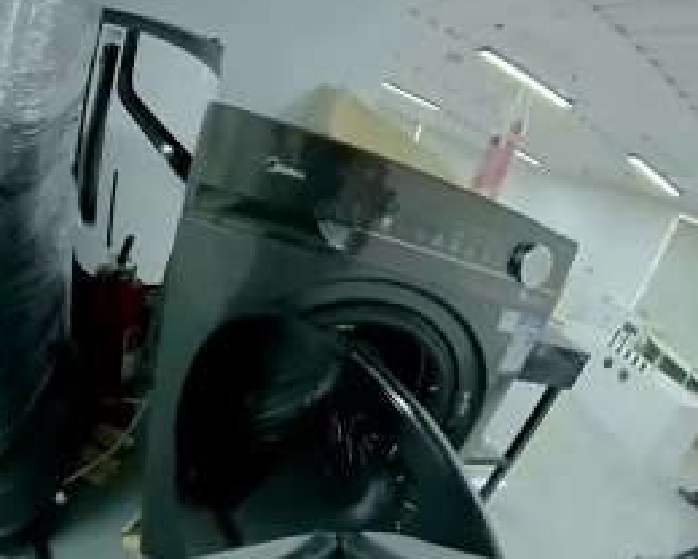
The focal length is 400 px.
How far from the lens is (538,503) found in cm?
180.2

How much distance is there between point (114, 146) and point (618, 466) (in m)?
3.464

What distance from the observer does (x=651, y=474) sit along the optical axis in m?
2.478

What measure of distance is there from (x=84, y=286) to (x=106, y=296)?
7.3cm

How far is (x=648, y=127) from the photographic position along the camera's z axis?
3881 mm

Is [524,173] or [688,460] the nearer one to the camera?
[688,460]

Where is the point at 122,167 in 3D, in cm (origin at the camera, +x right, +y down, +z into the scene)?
(-68.6, -35.6, 114.3)

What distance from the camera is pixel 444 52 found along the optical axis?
174.08 inches

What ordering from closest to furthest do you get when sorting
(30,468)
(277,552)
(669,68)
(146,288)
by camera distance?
(277,552) < (30,468) < (146,288) < (669,68)

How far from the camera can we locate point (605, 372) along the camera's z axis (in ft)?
10.673

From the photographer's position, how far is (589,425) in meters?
2.937

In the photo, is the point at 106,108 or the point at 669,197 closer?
the point at 106,108

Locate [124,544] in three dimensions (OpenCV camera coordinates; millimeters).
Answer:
(-475, 547, 675)

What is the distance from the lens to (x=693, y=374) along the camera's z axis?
4.179m

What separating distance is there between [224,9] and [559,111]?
451.2 centimetres

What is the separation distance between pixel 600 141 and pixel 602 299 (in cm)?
246.5

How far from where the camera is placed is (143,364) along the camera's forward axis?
104.3 cm

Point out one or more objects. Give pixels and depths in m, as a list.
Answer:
- machine [363, 278]: 0.536 m
